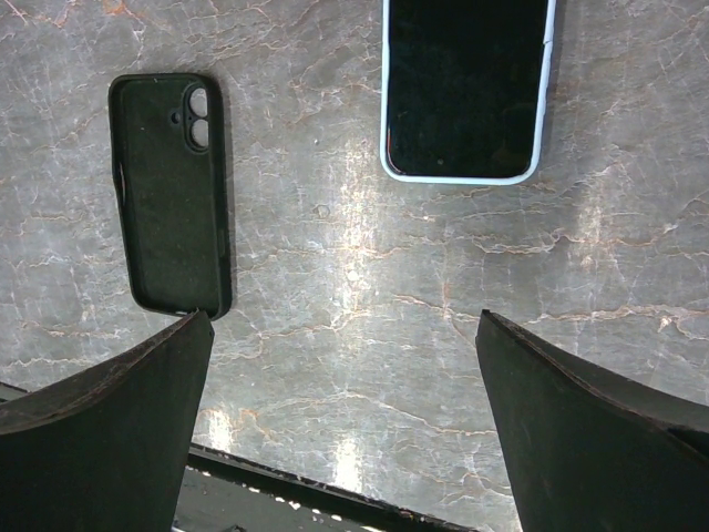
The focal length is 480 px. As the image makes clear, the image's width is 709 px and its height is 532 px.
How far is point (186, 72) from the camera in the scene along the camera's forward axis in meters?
0.281

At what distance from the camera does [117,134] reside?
303 millimetres

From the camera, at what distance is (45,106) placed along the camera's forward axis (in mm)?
325

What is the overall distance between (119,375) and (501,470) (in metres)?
0.245

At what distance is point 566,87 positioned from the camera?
0.217m

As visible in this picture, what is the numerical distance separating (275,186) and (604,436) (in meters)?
0.233

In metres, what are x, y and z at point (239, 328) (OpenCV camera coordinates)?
(-0.076, 0.041, 0.315)

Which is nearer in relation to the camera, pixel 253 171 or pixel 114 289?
pixel 253 171

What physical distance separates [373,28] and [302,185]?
9.0 centimetres

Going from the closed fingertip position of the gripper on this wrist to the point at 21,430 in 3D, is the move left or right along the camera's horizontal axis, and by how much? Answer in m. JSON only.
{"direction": "left", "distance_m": 0.042}

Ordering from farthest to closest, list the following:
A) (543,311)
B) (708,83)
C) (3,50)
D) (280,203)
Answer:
(3,50), (280,203), (543,311), (708,83)

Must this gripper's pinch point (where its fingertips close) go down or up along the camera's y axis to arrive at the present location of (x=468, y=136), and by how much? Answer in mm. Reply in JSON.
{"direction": "up", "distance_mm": 79}

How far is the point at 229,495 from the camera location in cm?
35.7

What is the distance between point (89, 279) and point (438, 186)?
0.878 ft

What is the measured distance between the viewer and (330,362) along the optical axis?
0.297 meters

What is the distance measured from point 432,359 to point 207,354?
157 mm

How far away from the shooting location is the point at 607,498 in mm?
76

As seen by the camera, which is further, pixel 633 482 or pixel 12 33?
pixel 12 33

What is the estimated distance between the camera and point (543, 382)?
10.0cm

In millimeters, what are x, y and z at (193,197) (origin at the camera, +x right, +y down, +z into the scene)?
(-101, -43, 297)

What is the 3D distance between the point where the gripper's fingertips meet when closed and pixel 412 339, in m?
0.133

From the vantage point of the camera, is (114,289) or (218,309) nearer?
(218,309)

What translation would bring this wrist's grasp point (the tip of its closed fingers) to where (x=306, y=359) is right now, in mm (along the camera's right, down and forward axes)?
(-27, 42, 154)

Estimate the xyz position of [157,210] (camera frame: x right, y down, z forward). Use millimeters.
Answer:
(-128, -36, 309)

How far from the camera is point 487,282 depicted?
0.826ft

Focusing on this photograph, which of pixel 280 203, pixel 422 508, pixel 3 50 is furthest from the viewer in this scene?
pixel 3 50

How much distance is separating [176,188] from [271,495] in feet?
0.738
